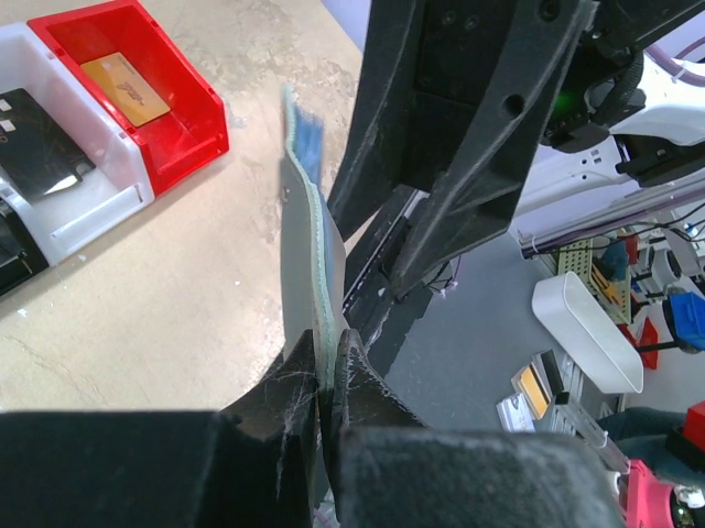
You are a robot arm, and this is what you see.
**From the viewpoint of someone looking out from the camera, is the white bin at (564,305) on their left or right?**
right

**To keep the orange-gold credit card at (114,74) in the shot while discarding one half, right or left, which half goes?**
right

